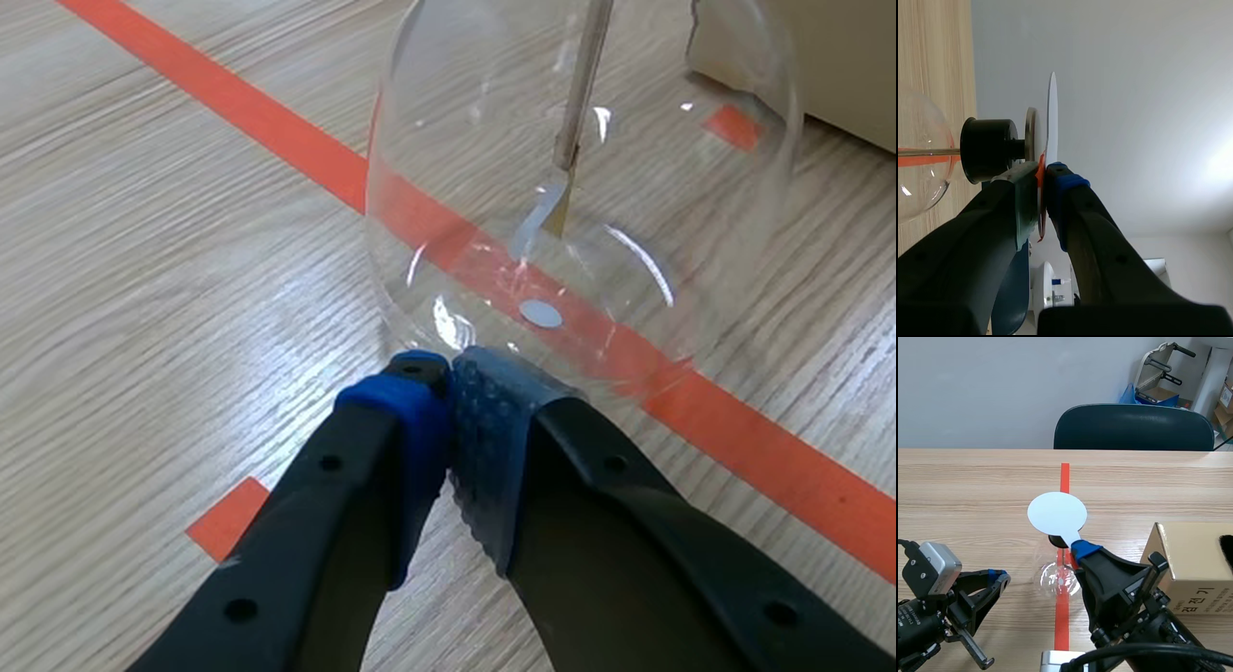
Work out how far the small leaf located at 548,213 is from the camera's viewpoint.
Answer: 15.0 cm
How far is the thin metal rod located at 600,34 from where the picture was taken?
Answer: 13.4 cm
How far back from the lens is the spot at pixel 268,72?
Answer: 29.1 cm
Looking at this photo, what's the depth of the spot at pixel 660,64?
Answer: 13.7 cm
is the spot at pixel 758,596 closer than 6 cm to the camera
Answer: No
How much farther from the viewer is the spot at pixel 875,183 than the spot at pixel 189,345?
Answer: 5.3 cm
